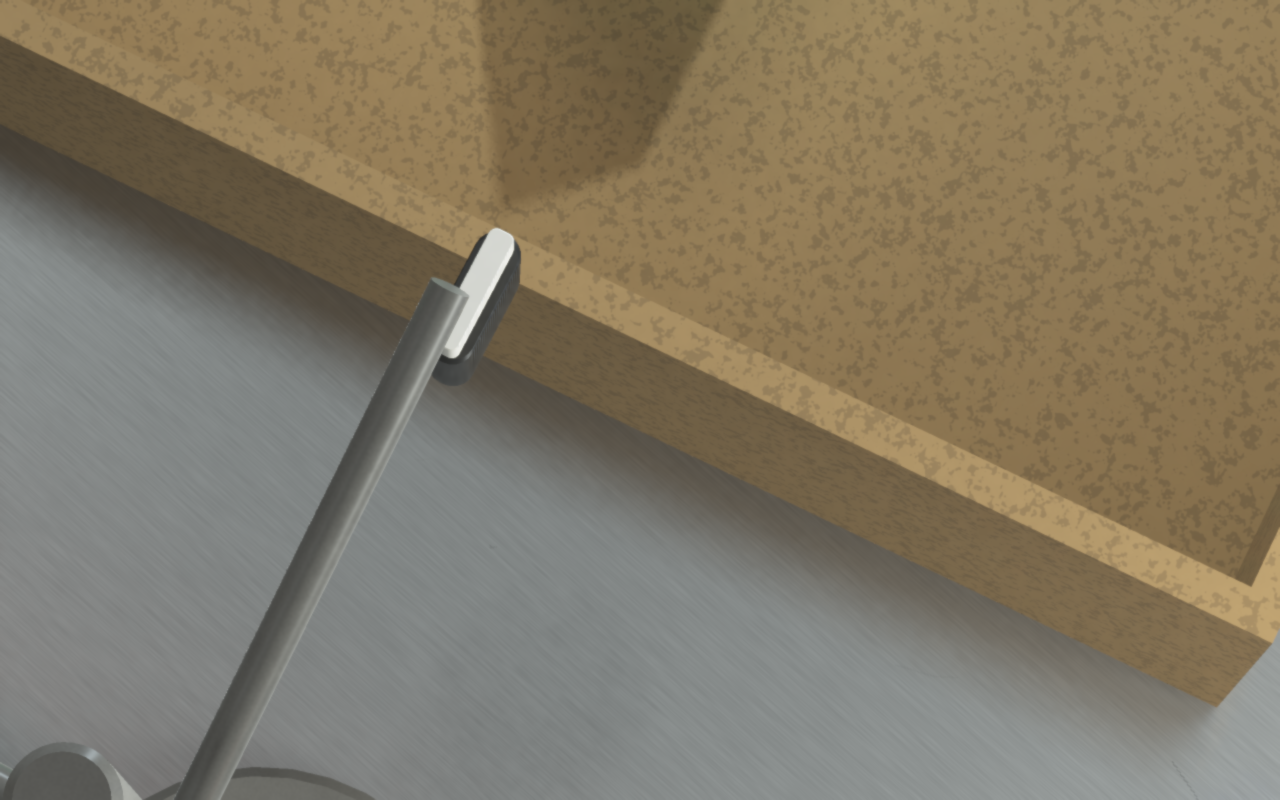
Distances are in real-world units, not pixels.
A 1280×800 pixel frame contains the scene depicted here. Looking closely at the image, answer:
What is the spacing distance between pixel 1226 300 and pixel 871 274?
0.333ft

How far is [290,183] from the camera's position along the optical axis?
124.9cm

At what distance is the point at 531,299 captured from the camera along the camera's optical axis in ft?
4.080

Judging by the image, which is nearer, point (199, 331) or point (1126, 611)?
point (1126, 611)

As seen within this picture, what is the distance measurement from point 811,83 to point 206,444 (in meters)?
0.202

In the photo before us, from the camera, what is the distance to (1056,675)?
1332 millimetres

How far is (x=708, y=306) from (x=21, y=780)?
51.1 cm

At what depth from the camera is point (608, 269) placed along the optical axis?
1.352 m

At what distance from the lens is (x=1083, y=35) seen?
136.6cm

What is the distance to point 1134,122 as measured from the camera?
4.465 ft

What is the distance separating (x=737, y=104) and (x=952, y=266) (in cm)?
7.8

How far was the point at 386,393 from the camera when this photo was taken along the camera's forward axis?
39.40 inches

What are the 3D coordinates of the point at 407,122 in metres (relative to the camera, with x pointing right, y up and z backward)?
(-0.067, 0.080, -1.361)

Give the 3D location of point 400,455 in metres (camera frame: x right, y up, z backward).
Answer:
(-0.068, -0.016, -1.345)

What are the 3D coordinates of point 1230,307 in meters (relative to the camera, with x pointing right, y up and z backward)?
(0.168, 0.026, -1.350)

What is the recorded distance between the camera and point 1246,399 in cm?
134.5

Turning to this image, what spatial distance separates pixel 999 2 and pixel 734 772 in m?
0.236

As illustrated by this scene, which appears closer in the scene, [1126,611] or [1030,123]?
[1126,611]

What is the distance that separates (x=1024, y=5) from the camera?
136.8cm

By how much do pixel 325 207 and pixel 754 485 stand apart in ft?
0.534
